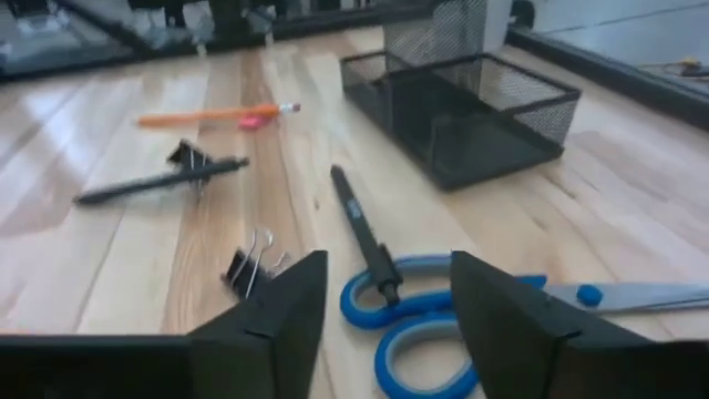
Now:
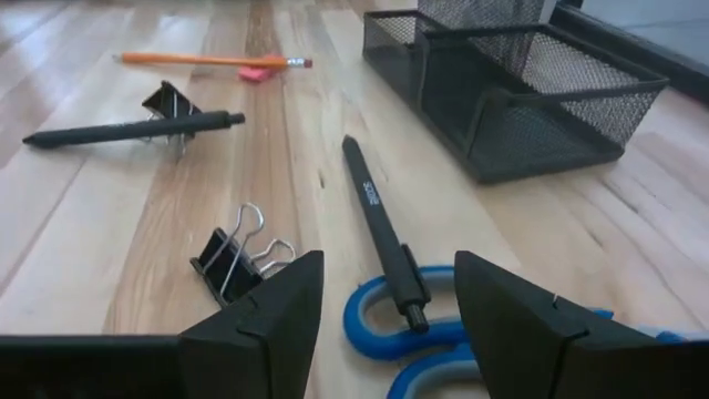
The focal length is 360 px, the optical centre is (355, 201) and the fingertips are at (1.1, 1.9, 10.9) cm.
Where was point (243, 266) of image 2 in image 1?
[261, 276]
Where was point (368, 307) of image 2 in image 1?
[359, 294]
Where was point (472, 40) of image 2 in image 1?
[433, 71]
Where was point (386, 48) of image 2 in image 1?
[360, 86]
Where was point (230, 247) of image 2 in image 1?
[249, 263]
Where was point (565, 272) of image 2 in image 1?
[516, 253]
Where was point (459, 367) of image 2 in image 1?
[426, 328]
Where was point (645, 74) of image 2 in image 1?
[566, 87]
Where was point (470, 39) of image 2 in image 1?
[432, 70]
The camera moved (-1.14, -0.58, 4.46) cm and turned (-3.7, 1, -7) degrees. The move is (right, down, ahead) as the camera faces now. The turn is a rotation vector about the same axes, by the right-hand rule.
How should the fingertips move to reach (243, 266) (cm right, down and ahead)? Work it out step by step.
Match in image 1: (261, 276)
Lens distortion: small
Without the rotation = (261, 276) rotated by (3.7, -1, 7) degrees = (248, 240)
Parallax in y = 240 − 266 = -26 px
Pixels from centre = 240 − 201 = 39 px
Depth = (focal length × move down − pixels from centre × move ahead) / parallax = (360 × (-0.58) − 39 × 4.46) / (-26) = (-208.8 − 173.94) / (-26) = -382.74 / (-26) = 14.7 cm
Right of the camera = (x − centre x) × depth / focal length = (243 − 355) × 14.7 / 360 = -4.6 cm
Down from the camera = (y − centre y) × depth / focal length = (266 − 201) × 14.7 / 360 = 2.7 cm
Offset = (right, down, depth) − fingertips = (-4.6, 2.7, 14.7) − (1.1, 1.9, 10.9) = (-5.7, 0.8, 3.8) cm
Would closing now pinch that exact spot? no
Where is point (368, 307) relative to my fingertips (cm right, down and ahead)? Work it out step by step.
Match in image 1: (359, 294)
Lens distortion: small
Without the rotation = (359, 294) rotated by (3.7, -1, 7) degrees = (343, 269)
Parallax in y = 269 − 307 = -38 px
Pixels from centre = 269 − 201 = 68 px
Depth = (focal length × move down − pixels from centre × move ahead) / parallax = (360 × (-0.58) − 68 × 4.46) / (-38) = (-208.8 − 303.28) / (-38) = -512.08 / (-38) = 13.5 cm
Right of the camera = (x − centre x) × depth / focal length = (368 − 355) × 13.5 / 360 = 0.5 cm
Down from the camera = (y − centre y) × depth / focal length = (307 − 201) × 13.5 / 360 = 4.0 cm
Offset = (right, down, depth) − fingertips = (0.5, 4.0, 13.5) − (1.1, 1.9, 10.9) = (-0.6, 2.1, 2.6) cm
Would closing now pinch that exact spot? no
